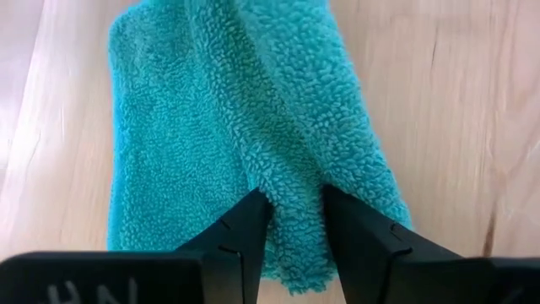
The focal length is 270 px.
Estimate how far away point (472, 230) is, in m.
0.088
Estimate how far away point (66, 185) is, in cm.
12.7
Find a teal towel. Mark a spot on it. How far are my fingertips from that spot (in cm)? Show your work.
Where the fingertips would meet: pixel (297, 203), depth: about 11.0 cm
Teal towel: pixel (240, 114), depth: about 10.3 cm
Ahead = object depth - fingertip depth = 10.3 - 11.0 = -0.7 cm
Right of the fingertips: about -2.2 cm
Down from the fingertips: about -3.4 cm
Total distance = sqrt(ahead^2 + right^2 + down^2) = sqrt((-0.7)^2 + (-2.2)^2 + (-3.4)^2) = 4.1 cm
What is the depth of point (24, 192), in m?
0.132
